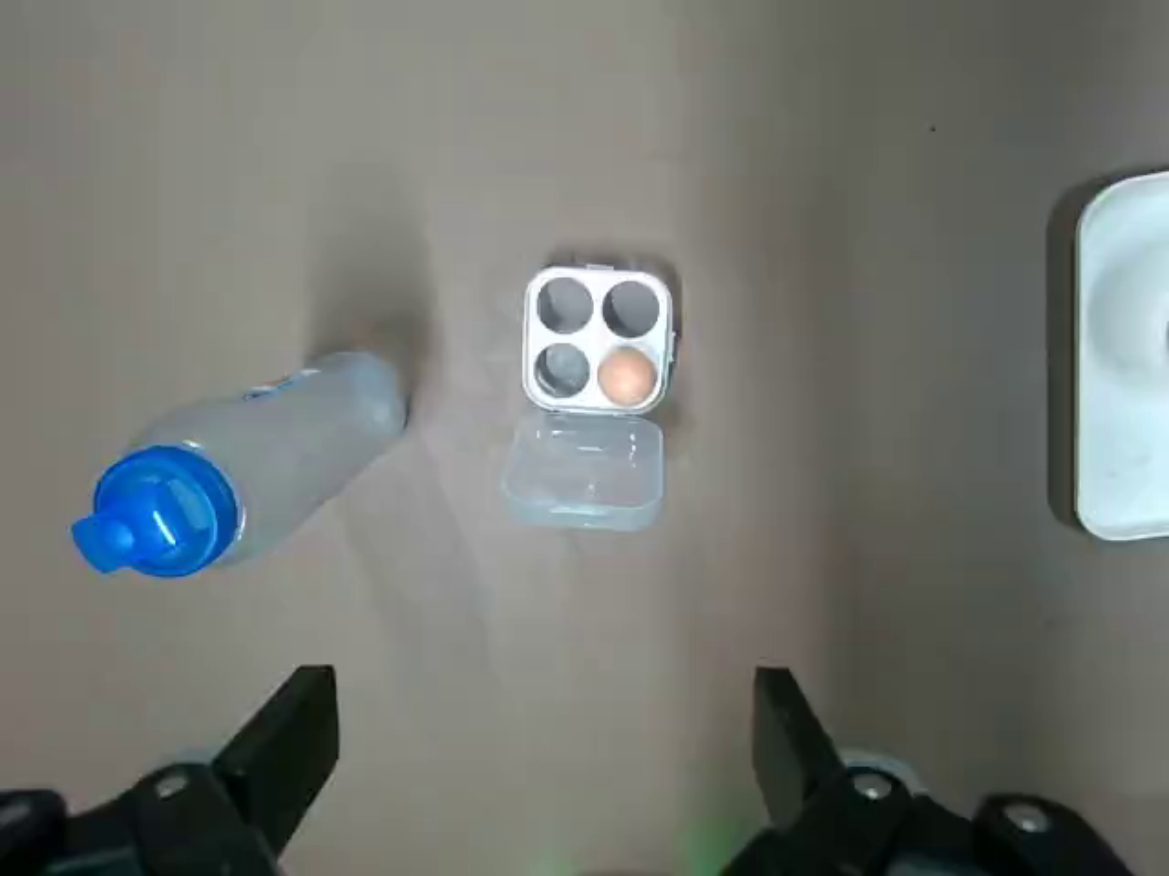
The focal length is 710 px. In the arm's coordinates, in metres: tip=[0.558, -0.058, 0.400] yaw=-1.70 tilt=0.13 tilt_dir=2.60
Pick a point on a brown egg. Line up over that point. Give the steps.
Brown egg: at (627, 375)
Where the gripper would land: (610, 396)
Error right in the picture ~ 0.012 m
Error up in the picture ~ 0.017 m
Picture right, in the arm's axes = (cos(yaw), sin(yaw)) = (cos(-1.70), sin(-1.70)) = (-0.129, -0.992)
Picture up, in the arm's axes = (-sin(yaw), cos(yaw)) = (0.992, -0.129)
Move = error right * picture right + error up * picture up = 0.012 * (-0.129, -0.992) + 0.017 * (0.992, -0.129) = (0.015, -0.014) m
Target = tip + move = (0.558, -0.058) + (0.015, -0.014) = (0.573, -0.072) m
Distance to move = sqrt(0.015**2 + (-0.014)**2) = 0.021 m
Lined up before moving (within 0.02 m)? 0.021 >= 0.02, so no
